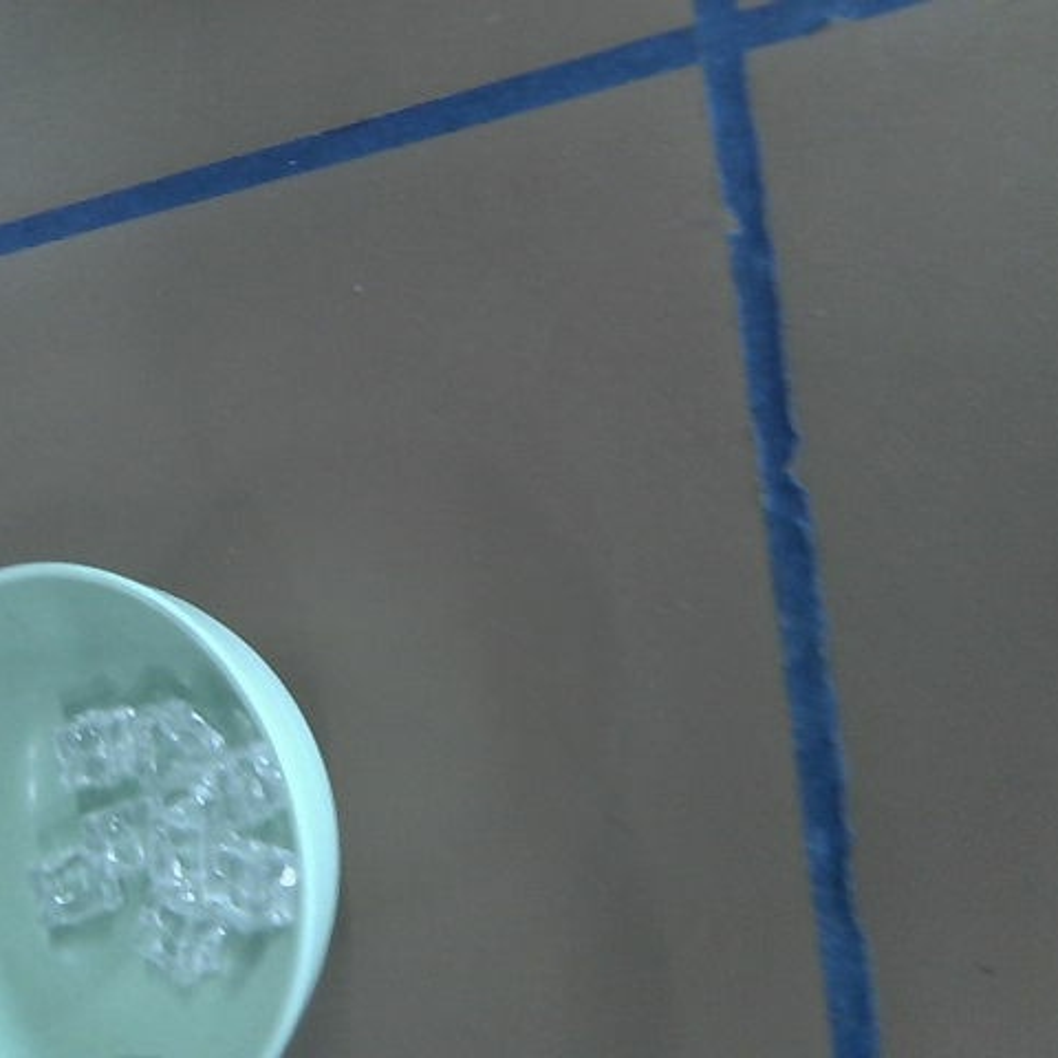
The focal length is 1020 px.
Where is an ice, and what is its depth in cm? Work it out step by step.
Location: (73, 891)
Edges: (64, 854), (86, 919)
Size in the image = √((86 - 64)² + (919 - 854)²) = 69 px
Real size ≈ 1.9 cm
Distance = focal length × real size / size in the image = 1020 × 1.9 / 69 = 28.1 cm
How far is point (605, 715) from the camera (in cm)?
24.7
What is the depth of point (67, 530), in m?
0.309
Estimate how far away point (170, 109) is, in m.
0.301
